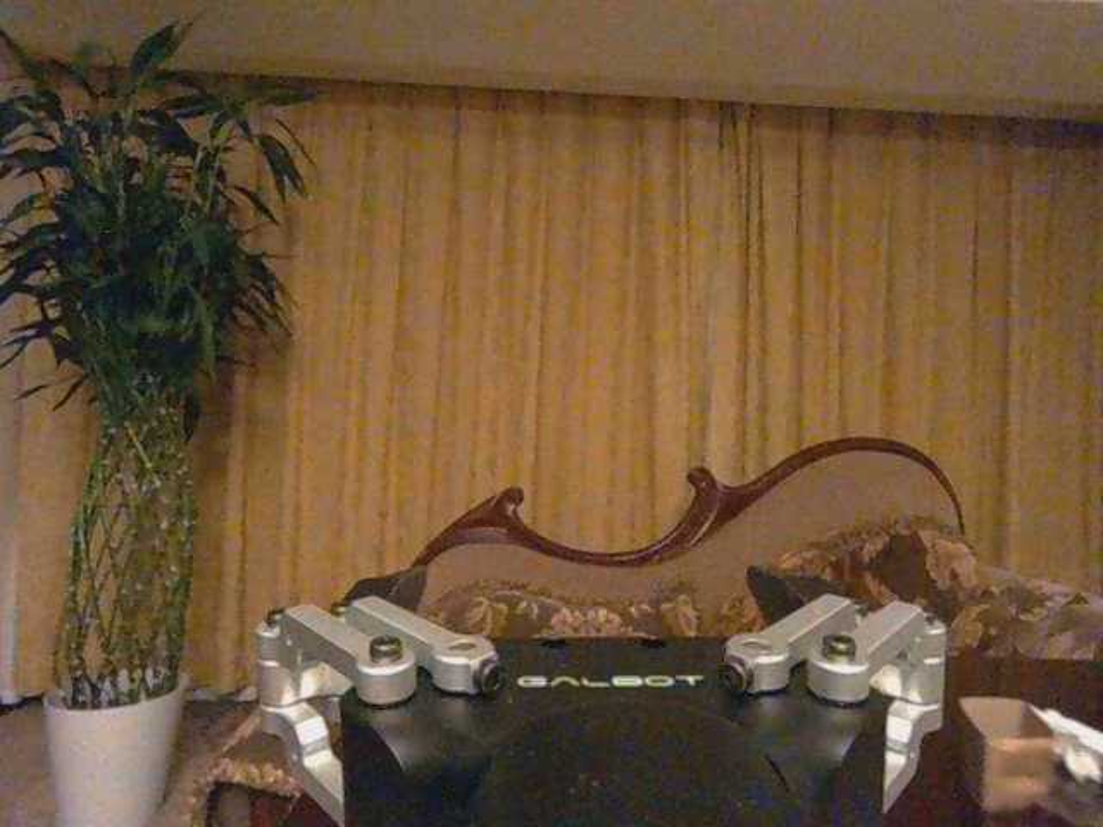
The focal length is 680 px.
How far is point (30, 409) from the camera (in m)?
2.394
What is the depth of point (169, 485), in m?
1.873
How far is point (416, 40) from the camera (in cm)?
215.6
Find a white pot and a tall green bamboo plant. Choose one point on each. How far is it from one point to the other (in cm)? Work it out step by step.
White pot: pixel (109, 753), depth: about 170.0 cm
Tall green bamboo plant: pixel (140, 274), depth: about 174.5 cm
Offset in the image plane: about 122.2 cm
Depth offset = 174.5 - 170.0 = 4.5 cm
Distance = sqrt(offset in the image plane^2 + depth offset^2) = sqrt(122.2^2 + 4.5^2) = 122.3 cm
